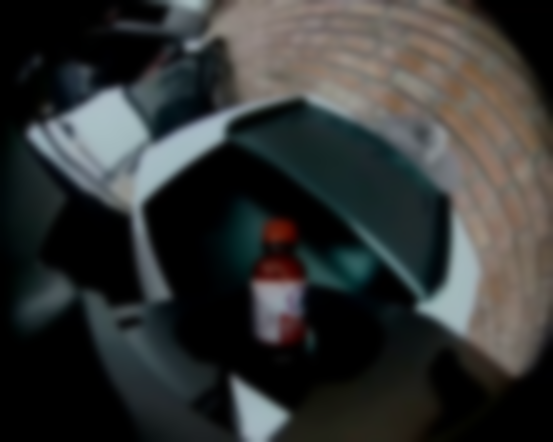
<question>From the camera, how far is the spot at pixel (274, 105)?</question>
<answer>about 13.2 centimetres</answer>
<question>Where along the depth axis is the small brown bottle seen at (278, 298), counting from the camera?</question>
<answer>about 7.8 centimetres</answer>
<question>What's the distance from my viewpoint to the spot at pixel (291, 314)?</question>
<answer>about 7.7 centimetres</answer>
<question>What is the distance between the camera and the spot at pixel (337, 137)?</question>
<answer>about 12.2 centimetres</answer>
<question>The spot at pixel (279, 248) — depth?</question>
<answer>about 9.5 centimetres</answer>
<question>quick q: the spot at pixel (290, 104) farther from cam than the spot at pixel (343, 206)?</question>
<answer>yep</answer>
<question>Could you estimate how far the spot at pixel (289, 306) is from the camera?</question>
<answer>about 7.8 centimetres</answer>
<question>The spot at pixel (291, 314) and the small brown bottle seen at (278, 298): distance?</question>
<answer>about 1.6 centimetres</answer>
